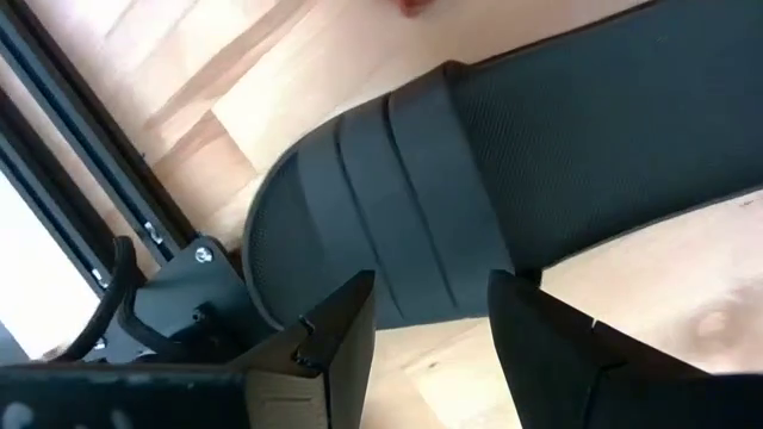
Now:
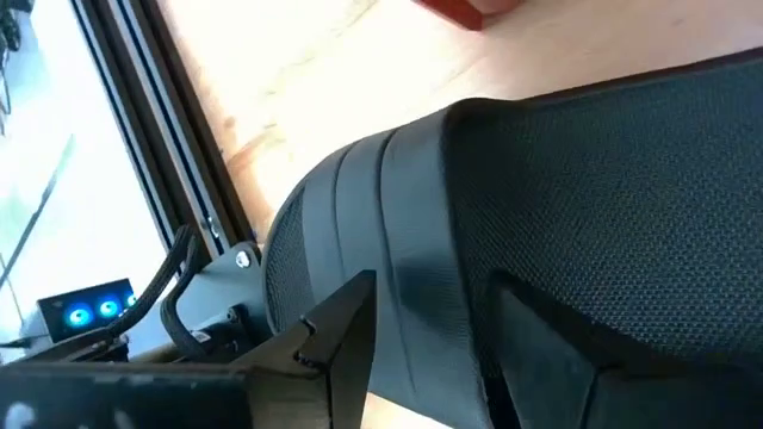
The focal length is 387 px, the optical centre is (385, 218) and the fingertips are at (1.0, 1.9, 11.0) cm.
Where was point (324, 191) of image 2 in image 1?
[327, 155]
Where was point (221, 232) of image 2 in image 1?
[166, 236]
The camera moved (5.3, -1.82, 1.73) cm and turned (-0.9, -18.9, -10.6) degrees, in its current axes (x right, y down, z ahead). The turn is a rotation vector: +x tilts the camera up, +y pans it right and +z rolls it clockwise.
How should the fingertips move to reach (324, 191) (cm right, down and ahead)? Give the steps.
Match in image 1: (327, 155)
Lens distortion: small
With the camera's turn undone = (327, 155) rotated by (0.9, 18.9, 10.6) degrees = (469, 150)
Disparity in x = 469 − 324 = 145 px
Pixels from centre = 469 − 385 = 84 px
Depth = (focal length × move right − pixels from centre × move ahead) / disparity = (387 × 5.3 − 84 × 1.73) / 145 = (2051.1 − 145.32) / 145 = 1905.78 / 145 = 13.1 cm
Right of the camera = (x − centre x) × depth / focal length = (324 − 385) × 13.1 / 387 = -2.1 cm
Down from the camera = (y − centre y) × depth / focal length = (191 − 218) × 13.1 / 387 = -0.9 cm
From the fingertips = (right, down, depth) − fingertips = (-2.1, -0.9, 13.1) − (1.0, 1.9, 11.0) = (-3.1, -2.8, 2.1) cm
Would closing now pinch that exact spot? no
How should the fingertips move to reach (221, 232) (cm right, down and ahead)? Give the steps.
Match in image 1: (166, 236)
Lens distortion: small
With the camera's turn undone = (166, 236) rotated by (0.9, 18.9, 10.6) degrees = (313, 203)
Disparity in x = 313 − 221 = 92 px
Pixels from centre = 313 − 385 = -72 px
Depth = (focal length × move right − pixels from centre × move ahead) / disparity = (387 × 5.3 − (-72) × 1.73) / 92 = (2051.1 − (-124.56)) / 92 = 2175.66 / 92 = 23.6 cm
Right of the camera = (x − centre x) × depth / focal length = (221 − 385) × 23.6 / 387 = -10.0 cm
Down from the camera = (y − centre y) × depth / focal length = (232 − 218) × 23.6 / 387 = 0.9 cm
From the fingertips = (right, down, depth) − fingertips = (-10.0, 0.9, 23.6) − (1.0, 1.9, 11.0) = (-11.0, -1.0, 12.6) cm
Would closing now pinch that exact spot? no
